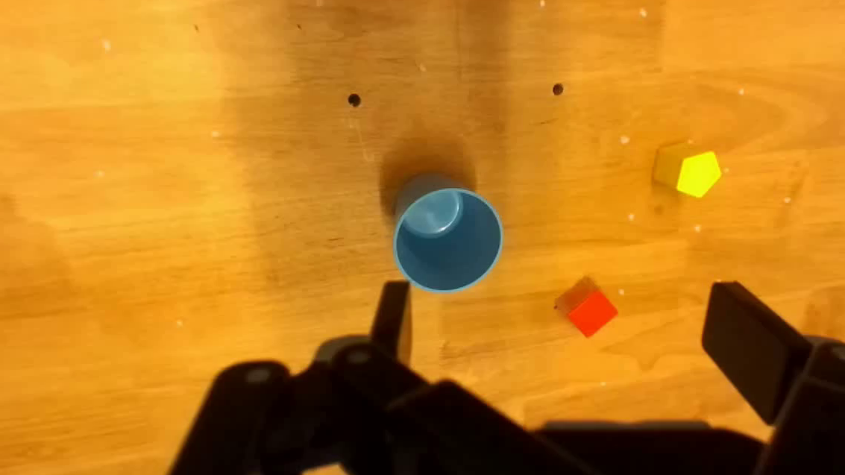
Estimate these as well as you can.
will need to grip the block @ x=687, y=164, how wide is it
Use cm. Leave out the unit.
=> 5.6
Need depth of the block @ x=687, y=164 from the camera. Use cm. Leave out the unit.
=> 46.9
